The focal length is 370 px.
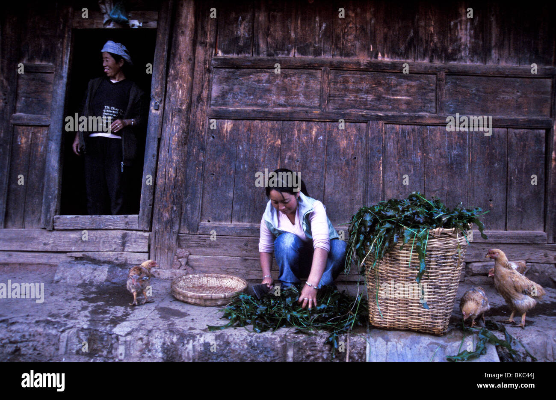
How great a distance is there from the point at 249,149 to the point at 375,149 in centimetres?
137

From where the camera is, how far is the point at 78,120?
427cm

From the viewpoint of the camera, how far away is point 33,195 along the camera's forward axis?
4.24m

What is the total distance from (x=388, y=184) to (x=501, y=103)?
1.53 meters

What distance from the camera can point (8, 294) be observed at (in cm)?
346

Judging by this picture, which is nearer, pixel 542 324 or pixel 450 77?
pixel 542 324

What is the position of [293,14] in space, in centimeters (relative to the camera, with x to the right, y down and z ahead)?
(17, -207, 411)

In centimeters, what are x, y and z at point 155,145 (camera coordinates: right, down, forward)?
(-137, -61, 408)

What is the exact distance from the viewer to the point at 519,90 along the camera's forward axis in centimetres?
402

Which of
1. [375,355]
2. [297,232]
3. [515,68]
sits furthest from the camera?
[515,68]

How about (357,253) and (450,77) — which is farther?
(450,77)

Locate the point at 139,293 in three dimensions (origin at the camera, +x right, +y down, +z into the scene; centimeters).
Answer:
(-133, 90, 352)

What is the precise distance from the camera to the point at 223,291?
10.8 feet

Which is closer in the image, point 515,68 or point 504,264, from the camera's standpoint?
point 504,264

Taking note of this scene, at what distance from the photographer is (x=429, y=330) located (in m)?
2.60

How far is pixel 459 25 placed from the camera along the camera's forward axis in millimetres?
4055

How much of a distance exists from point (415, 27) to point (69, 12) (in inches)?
155

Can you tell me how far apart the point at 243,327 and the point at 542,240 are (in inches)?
131

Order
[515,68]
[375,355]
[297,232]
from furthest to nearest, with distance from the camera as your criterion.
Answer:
[515,68]
[297,232]
[375,355]

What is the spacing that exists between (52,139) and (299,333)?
3.55 m

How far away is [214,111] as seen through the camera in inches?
161

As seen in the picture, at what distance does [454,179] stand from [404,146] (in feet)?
2.11
